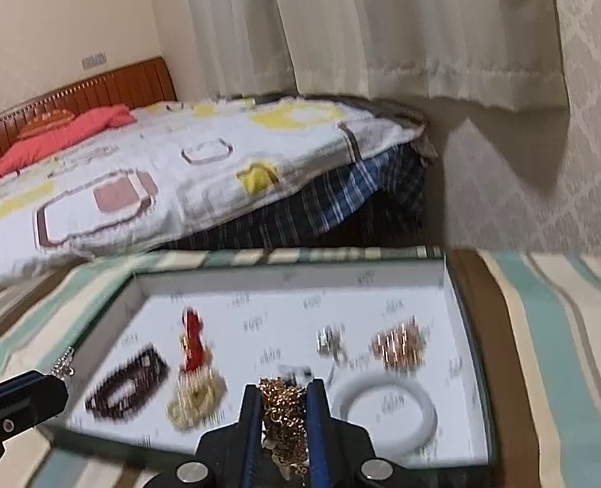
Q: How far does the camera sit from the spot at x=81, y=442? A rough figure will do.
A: The spot at x=81, y=442 sits about 22 cm away.
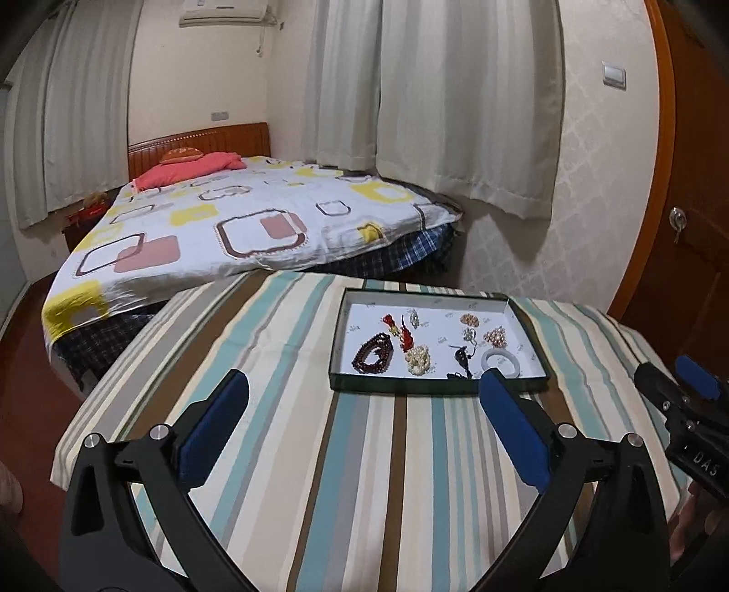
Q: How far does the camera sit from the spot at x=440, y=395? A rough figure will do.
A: The spot at x=440, y=395 sits about 35 cm away.
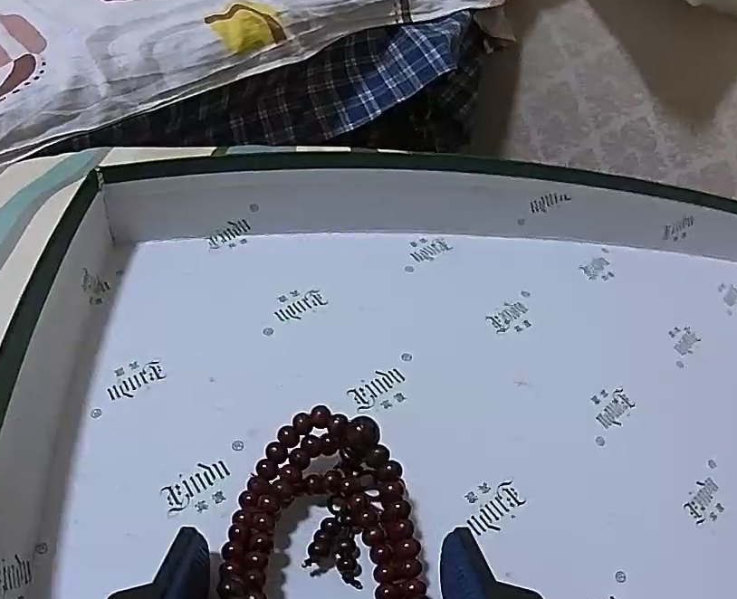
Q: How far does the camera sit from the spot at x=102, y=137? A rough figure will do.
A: The spot at x=102, y=137 sits about 44 cm away.
